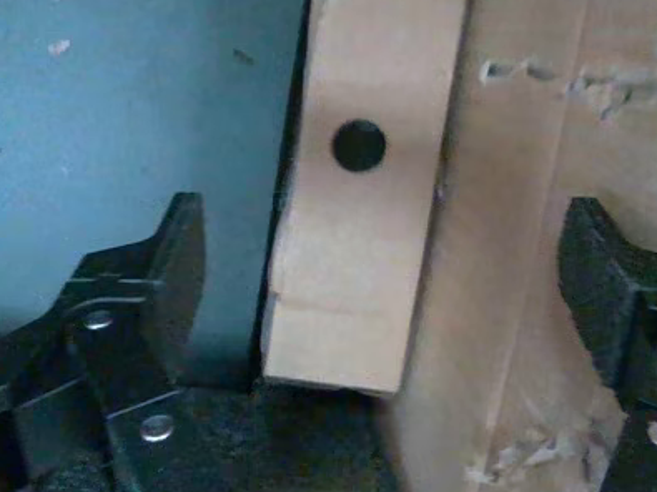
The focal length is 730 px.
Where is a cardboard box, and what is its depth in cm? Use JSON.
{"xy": [375, 201], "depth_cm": 24.9}
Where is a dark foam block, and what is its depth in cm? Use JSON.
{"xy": [67, 117], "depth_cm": 27.8}
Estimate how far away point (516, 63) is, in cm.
20.4
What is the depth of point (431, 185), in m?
0.249
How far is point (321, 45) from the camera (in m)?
0.235
